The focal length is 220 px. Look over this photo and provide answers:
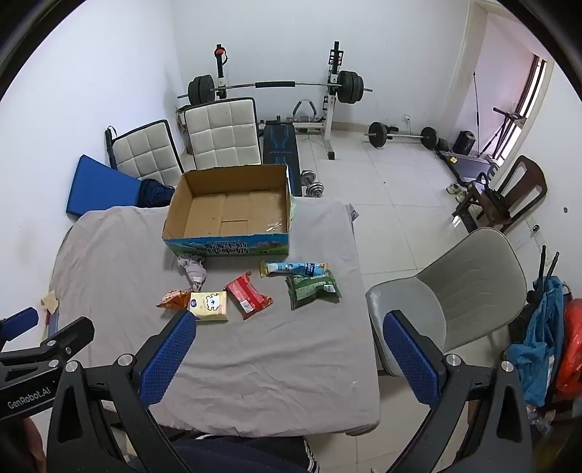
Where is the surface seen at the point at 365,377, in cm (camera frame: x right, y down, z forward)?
(18.3, 32.3, 45.6)

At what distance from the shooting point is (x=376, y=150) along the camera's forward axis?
2.09 metres

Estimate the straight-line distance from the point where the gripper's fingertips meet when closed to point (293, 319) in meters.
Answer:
0.44

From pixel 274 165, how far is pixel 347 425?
2.409 feet

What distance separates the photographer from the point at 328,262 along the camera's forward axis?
0.62 metres

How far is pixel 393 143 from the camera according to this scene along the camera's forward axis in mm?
2182

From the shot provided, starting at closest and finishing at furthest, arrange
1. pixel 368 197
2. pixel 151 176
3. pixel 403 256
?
1. pixel 151 176
2. pixel 403 256
3. pixel 368 197

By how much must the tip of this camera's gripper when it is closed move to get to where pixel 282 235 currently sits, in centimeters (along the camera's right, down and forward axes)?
(-2.0, -6.0, 40.7)

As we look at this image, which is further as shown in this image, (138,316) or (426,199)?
(426,199)

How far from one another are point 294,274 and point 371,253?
101.9cm

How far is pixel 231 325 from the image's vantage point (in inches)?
20.76

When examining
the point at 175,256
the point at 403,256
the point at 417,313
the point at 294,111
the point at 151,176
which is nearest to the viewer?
the point at 175,256

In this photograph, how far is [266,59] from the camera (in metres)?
1.52

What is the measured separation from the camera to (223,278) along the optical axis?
59.3 centimetres

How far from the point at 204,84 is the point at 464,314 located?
7.354 ft

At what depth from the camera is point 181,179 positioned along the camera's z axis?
644 millimetres

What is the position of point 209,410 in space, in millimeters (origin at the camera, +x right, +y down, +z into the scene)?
(-192, 392, 400)

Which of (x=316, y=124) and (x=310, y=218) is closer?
(x=310, y=218)

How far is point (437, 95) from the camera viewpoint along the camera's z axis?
5.547ft

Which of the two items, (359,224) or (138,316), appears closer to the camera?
(138,316)

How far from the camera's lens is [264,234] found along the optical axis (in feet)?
1.74

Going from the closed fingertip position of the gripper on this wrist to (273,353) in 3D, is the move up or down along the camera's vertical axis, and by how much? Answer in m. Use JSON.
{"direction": "down", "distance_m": 0.224}

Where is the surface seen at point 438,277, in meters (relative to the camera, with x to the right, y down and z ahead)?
(0.629, 0.138, 0.803)

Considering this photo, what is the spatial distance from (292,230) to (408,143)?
238.0cm

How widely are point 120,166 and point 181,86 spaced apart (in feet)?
4.33

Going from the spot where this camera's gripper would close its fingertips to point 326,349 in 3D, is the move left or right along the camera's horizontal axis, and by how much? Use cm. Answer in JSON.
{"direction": "right", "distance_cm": 8.5}

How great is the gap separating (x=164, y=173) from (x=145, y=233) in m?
0.66
